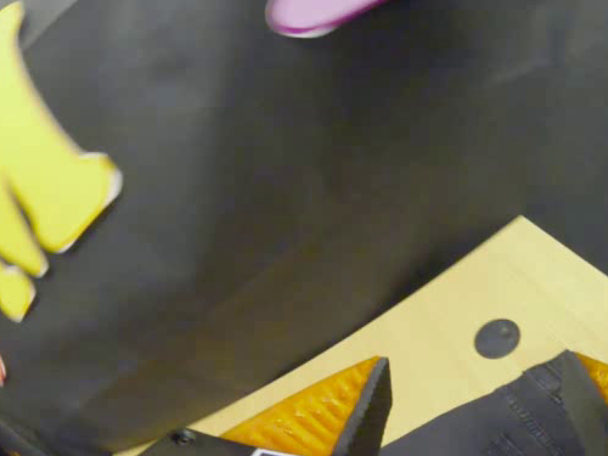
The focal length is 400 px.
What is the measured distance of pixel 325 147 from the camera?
1.349ft

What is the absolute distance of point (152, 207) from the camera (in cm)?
43.9

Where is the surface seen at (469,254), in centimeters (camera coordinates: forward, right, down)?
(48.1, 21.7, 4.2)

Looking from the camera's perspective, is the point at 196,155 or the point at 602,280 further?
the point at 196,155

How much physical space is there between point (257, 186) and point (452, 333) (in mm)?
286

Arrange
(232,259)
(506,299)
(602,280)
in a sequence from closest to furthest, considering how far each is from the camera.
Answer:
1. (602,280)
2. (506,299)
3. (232,259)

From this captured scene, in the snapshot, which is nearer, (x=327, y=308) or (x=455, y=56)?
(x=455, y=56)

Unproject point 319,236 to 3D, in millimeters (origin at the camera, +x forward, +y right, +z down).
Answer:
(462, 18, 11)

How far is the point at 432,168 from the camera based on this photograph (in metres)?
0.422

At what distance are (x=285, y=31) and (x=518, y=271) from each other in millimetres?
398

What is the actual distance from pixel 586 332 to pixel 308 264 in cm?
32.6

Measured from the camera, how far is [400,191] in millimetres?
436

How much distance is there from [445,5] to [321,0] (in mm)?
132

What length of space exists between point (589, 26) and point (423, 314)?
1.538 ft

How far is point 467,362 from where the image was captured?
36.6 centimetres

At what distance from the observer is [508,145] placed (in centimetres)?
40.4

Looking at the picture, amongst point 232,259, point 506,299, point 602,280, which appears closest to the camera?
point 602,280

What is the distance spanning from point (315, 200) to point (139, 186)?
0.211m

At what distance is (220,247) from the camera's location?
465 millimetres

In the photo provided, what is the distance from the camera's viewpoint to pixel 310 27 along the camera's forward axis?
1.129 feet

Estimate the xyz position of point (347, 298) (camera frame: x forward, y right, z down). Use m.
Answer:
(0.510, 0.053, 0.105)

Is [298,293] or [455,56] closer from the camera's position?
[455,56]

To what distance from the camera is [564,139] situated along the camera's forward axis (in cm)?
39.5
